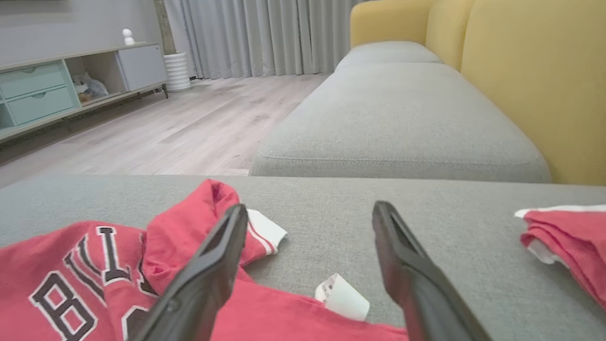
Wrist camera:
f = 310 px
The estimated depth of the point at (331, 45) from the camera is 351 cm.
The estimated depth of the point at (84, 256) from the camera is 22 cm.
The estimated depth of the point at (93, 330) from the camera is 19 cm.
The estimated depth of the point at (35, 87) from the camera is 183 cm.
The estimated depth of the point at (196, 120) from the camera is 218 cm.
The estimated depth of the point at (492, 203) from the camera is 33 cm.
